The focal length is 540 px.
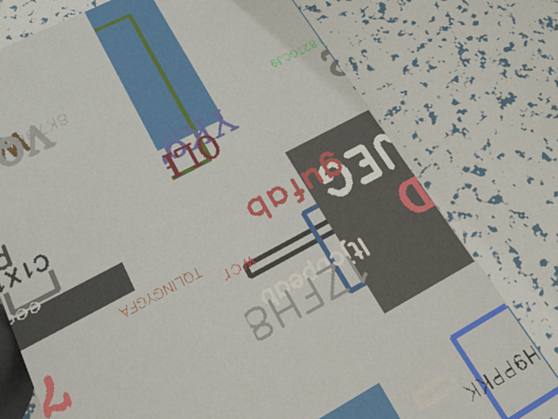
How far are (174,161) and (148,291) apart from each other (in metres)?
0.049

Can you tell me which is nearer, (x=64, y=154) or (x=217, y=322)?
(x=217, y=322)

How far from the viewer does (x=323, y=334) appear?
7.00 inches

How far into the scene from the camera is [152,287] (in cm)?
18.4

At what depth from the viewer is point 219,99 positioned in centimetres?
20.9

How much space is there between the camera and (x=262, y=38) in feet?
0.715

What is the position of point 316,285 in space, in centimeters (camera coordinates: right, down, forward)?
(1.3, 2.6, 18.3)

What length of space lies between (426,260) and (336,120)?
0.062m

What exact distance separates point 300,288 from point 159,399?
5.8cm

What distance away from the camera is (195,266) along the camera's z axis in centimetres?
18.7

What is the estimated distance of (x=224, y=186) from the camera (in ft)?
0.645

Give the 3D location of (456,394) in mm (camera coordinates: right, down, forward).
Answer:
(56, 58, 170)

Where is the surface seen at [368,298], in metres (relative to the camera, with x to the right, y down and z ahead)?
(0.030, 0.030, 0.181)

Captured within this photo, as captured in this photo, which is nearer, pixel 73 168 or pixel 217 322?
pixel 217 322

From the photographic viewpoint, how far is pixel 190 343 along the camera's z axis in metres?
0.178

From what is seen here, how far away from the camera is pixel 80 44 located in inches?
8.63

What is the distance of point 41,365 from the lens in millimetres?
177

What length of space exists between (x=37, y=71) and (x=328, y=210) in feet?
0.422

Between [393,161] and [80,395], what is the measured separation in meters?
0.133

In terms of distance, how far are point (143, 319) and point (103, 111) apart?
83 mm
